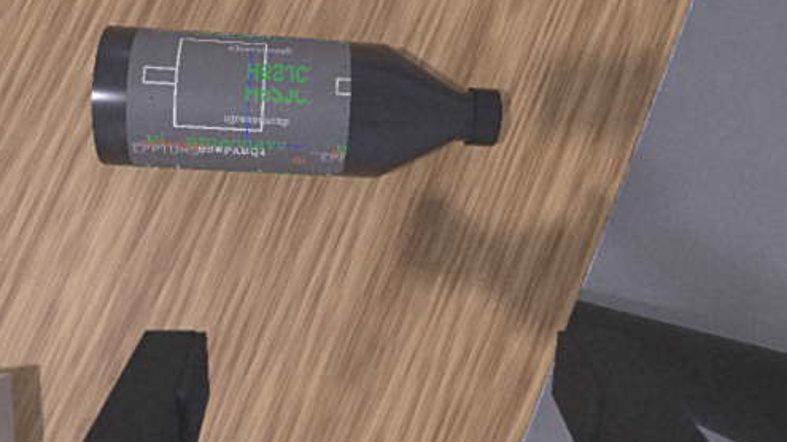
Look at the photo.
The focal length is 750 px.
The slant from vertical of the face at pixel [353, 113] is 78 deg.
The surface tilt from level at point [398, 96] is 27 deg.
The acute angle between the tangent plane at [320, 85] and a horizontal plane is 9 deg.
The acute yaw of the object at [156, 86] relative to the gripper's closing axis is 3 deg.
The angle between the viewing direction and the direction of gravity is 10 deg.
